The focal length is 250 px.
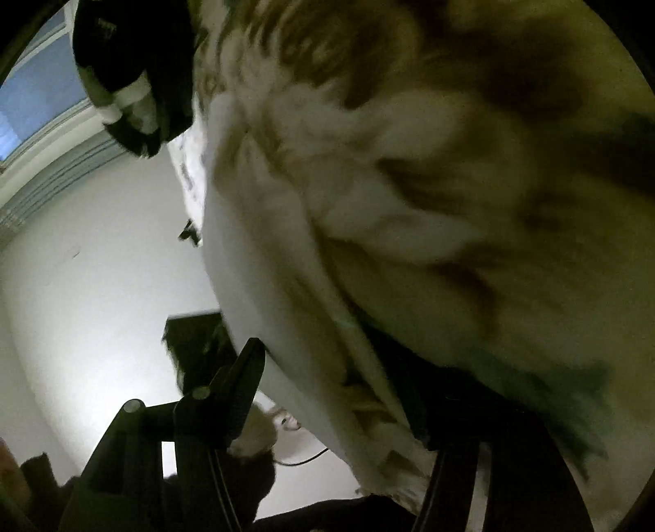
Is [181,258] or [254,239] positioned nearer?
[254,239]

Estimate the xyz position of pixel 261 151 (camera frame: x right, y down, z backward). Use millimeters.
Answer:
(-32, -62, -107)

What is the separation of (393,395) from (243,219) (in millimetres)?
111

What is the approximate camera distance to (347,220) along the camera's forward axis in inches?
3.23

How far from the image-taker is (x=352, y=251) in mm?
88

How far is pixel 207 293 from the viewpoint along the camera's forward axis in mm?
1818

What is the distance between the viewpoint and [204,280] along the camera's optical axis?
1813mm

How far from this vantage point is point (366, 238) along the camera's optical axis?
0.260 ft

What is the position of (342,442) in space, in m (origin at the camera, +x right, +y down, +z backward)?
(0.007, 0.076, -0.098)

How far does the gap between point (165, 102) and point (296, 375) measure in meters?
0.331

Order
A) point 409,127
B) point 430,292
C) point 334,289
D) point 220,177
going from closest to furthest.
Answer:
1. point 409,127
2. point 430,292
3. point 334,289
4. point 220,177

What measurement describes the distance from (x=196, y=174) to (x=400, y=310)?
15.30 inches

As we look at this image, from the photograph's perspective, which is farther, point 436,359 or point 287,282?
point 287,282

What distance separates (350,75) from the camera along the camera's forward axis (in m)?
0.052

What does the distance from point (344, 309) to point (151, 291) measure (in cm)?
206.9

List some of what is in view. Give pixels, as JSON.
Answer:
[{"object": "white wall", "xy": [82, 266]}]

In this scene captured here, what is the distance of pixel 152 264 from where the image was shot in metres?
1.629

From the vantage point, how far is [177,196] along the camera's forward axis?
1708mm
